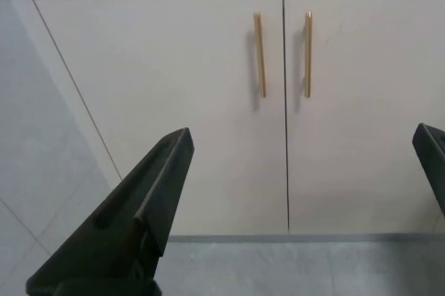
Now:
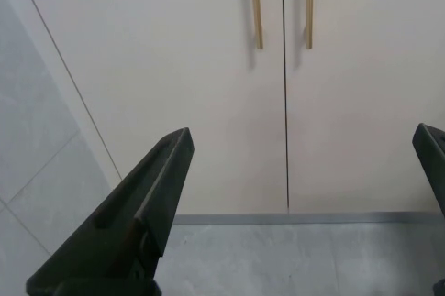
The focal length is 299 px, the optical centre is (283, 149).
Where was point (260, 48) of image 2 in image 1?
[263, 96]
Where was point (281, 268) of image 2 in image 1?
[282, 285]
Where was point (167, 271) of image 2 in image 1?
[173, 288]
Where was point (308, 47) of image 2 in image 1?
[307, 95]
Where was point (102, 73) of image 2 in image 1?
[119, 115]
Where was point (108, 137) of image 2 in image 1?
[123, 168]
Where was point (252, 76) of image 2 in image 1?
[256, 117]
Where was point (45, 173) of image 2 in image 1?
[68, 206]
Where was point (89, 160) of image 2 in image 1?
[105, 189]
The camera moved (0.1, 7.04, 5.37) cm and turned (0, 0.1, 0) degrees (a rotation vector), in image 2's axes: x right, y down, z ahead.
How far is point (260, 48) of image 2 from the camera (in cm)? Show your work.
In image 1: (263, 96)
Lens distortion: small
With the camera's turn undone = (263, 96) rotated by (0, -0.1, 0) degrees = (262, 96)
Disparity in y = 96 - 48 = 48 px
Pixels from centre = 96 - 149 = -53 px
Depth = (focal length × move down - pixels from centre × move ahead) / disparity = (299 × 7.04 - (-53) × 5.37) / 48 = (2104.96 - (-284.61)) / 48 = 2389.57 / 48 = 49.8 cm
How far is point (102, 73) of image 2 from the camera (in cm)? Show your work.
In image 1: (119, 115)
Lens distortion: small
With the camera's turn undone = (119, 115) rotated by (0, -0.1, 0) degrees = (118, 115)
Disparity in y = 115 - 73 = 42 px
Pixels from centre = 115 - 149 = -34 px
Depth = (focal length × move down - pixels from centre × move ahead) / disparity = (299 × 7.04 - (-34) × 5.37) / 42 = (2104.96 - (-182.58)) / 42 = 2287.54 / 42 = 54.5 cm
